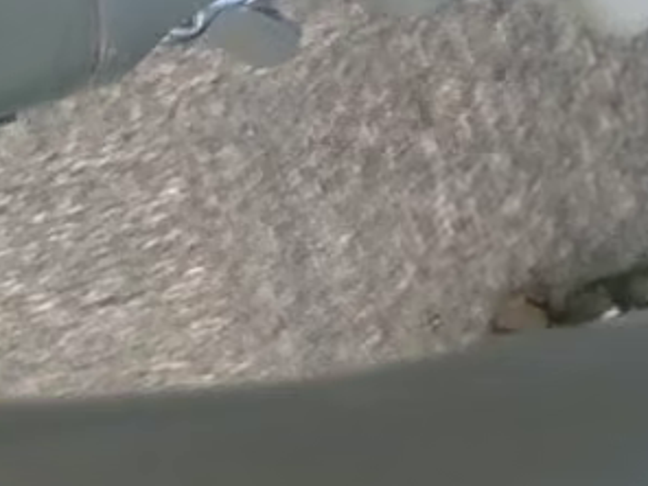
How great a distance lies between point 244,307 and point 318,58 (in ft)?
0.691

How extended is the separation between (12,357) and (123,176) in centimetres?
22.9

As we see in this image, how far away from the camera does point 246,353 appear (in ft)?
2.548

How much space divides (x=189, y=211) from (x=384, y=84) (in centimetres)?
19.7

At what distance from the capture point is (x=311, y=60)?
2.242ft

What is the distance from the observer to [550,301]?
660mm

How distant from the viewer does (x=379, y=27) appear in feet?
2.165

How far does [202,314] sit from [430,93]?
0.885ft

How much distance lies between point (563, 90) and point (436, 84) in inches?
3.41

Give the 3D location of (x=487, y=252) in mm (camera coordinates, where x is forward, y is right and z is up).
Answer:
(671, 117, -7)

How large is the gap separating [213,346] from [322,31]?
0.905 ft

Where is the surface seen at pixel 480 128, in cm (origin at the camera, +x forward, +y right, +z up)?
(64.9, 10.8, 7.9)

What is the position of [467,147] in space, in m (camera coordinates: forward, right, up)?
(0.656, 0.100, 0.066)

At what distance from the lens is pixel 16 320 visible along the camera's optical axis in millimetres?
866

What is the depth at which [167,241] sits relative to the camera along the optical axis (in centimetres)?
77.8

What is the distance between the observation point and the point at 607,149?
620mm

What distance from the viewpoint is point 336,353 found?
29.23 inches

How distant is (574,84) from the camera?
2.021 feet
